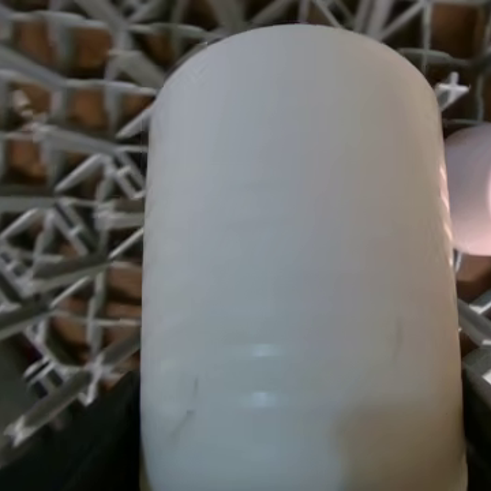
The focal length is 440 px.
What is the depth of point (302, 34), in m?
0.082
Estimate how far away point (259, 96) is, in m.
0.079
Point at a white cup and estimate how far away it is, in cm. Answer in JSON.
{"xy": [302, 233], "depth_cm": 7.4}
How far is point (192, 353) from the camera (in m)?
0.074
